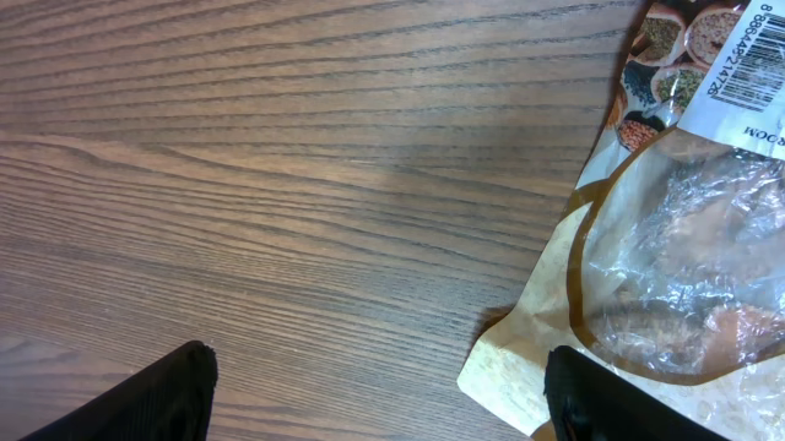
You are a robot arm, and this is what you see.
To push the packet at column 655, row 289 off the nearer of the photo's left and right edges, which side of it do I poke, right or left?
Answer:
left
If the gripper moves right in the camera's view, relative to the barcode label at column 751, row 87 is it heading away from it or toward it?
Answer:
toward it
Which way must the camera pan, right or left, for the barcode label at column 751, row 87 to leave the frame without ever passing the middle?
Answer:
left
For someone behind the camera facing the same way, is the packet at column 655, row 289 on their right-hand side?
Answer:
yes
